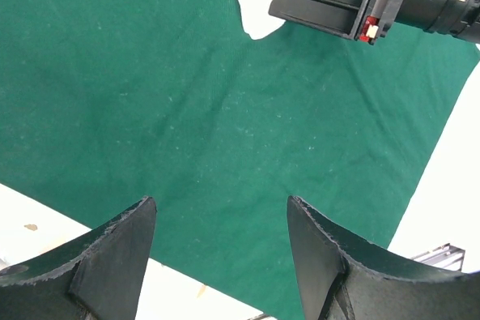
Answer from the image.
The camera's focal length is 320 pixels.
In this image, the green cloth seen at x=125, y=87 sits on the gripper's left.
The gripper's remaining advance to be level with the green cloth seen at x=125, y=87 is 4 inches.
